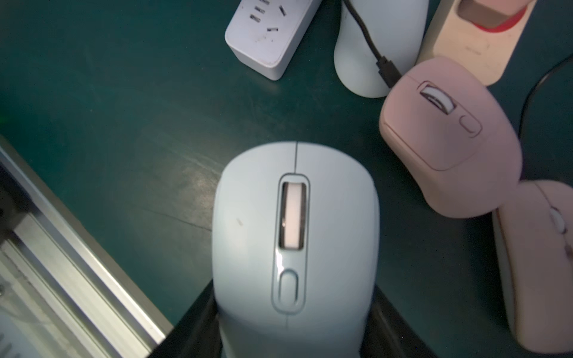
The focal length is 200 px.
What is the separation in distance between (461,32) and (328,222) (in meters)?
0.161

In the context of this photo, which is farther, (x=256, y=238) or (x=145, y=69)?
(x=145, y=69)

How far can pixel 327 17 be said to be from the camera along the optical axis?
167 mm

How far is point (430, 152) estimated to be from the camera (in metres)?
0.126

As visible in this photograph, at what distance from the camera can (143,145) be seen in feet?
0.564

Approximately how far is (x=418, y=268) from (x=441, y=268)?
0.017m

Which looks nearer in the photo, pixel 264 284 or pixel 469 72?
pixel 264 284

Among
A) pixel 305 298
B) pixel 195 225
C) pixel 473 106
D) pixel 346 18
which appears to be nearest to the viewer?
pixel 305 298

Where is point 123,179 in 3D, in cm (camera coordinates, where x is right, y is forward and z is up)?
(-14.0, 17.2, -0.7)

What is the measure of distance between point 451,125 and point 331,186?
107 millimetres

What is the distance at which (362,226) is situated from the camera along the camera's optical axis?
0.224 feet

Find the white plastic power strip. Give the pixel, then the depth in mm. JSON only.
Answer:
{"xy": [266, 40], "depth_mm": 143}

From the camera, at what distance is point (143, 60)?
0.173 metres

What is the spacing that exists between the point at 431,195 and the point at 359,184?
100 mm

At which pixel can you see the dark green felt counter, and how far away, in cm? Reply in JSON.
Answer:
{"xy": [124, 102], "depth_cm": 17.4}

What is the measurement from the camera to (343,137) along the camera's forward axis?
0.539ft

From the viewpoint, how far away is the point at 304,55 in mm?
167

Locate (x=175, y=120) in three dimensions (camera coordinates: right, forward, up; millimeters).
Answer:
(-94, 171, 40)

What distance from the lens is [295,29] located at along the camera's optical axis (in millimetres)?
141
